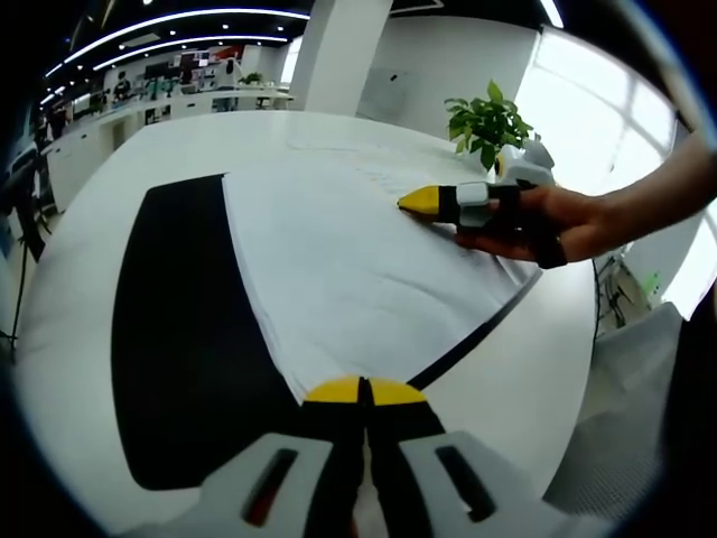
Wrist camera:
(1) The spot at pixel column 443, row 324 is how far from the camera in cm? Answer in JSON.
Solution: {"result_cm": 16}
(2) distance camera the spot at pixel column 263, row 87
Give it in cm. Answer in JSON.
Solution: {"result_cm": 351}
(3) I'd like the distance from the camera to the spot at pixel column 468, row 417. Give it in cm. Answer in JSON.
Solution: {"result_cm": 12}
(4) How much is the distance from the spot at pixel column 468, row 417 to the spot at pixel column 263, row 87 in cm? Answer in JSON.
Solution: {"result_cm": 554}
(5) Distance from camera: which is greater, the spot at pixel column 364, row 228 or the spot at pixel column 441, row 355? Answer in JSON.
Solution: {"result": "spot at pixel column 364, row 228"}
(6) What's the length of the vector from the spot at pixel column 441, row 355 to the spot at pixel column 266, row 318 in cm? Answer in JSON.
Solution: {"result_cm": 12}
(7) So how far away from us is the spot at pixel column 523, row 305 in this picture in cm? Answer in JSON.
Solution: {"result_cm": 22}
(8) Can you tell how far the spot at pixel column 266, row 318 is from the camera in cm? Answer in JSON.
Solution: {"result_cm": 13}
